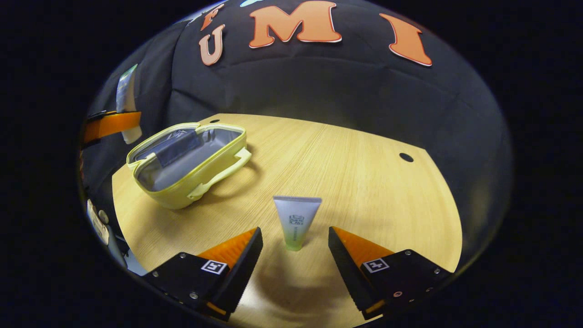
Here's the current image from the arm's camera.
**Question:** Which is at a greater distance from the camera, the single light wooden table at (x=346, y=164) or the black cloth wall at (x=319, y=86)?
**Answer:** The black cloth wall is further away.

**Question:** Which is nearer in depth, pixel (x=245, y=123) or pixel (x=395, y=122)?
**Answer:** Pixel (x=395, y=122), I think.

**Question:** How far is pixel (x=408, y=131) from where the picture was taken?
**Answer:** It's about 406 mm away.

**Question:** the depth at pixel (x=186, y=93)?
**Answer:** About 618 mm from the camera.

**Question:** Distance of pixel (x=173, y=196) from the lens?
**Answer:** It's roughly 189 mm from the lens.

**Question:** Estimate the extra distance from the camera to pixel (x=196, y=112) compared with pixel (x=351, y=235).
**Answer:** Approximately 614 mm.

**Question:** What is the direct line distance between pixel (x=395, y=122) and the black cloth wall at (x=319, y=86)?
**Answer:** Around 313 mm, point to point.

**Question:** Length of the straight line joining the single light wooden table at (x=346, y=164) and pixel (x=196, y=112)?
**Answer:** Roughly 930 mm in a straight line.

